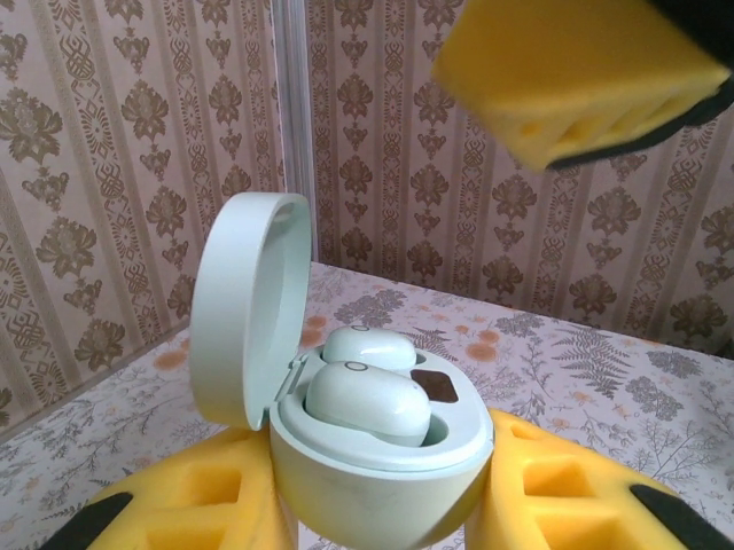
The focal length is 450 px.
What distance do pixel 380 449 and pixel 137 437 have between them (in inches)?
19.49

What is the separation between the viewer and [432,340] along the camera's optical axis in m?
0.621

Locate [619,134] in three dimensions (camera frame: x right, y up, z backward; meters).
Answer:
(0.051, 0.029, -0.091)

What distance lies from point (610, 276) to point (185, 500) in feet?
2.354

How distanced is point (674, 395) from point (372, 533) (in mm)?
589

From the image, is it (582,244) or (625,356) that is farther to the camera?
(582,244)

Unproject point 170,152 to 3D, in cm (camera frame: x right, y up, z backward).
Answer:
(-27.6, 16.9, -61.1)

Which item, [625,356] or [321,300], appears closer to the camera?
[625,356]

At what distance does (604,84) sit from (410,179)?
69.9 centimetres

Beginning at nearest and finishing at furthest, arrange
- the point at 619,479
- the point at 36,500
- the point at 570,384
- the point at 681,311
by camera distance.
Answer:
1. the point at 619,479
2. the point at 36,500
3. the point at 570,384
4. the point at 681,311

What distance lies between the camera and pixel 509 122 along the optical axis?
7.0 cm

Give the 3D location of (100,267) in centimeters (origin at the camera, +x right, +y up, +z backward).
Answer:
(-33.9, 1.0, -55.6)

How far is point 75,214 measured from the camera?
0.514 metres

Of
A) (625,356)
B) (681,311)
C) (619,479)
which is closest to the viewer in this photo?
(619,479)

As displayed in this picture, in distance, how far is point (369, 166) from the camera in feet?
2.584

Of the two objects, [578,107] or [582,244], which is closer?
[578,107]

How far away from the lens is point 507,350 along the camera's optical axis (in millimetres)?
602

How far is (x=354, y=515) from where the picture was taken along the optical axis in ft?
0.210

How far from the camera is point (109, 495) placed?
6.1 centimetres

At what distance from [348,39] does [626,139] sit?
0.717 meters

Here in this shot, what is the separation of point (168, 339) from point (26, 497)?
24.7 centimetres

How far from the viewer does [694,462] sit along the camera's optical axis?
43.6 cm

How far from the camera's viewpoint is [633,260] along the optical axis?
25.36 inches
